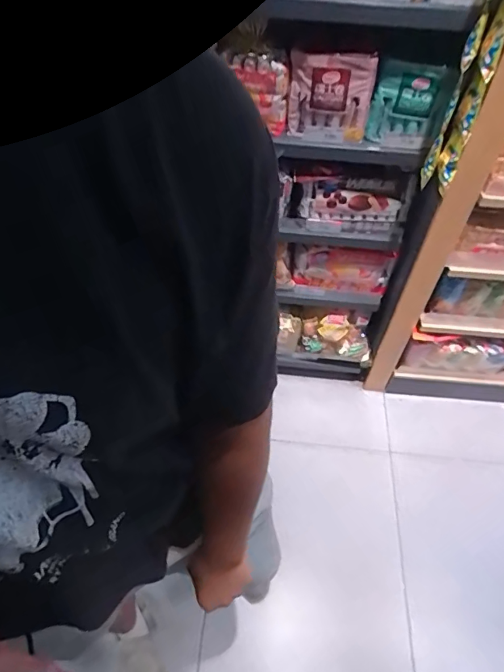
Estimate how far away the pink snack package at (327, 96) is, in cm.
99.3
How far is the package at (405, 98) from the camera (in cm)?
98.0
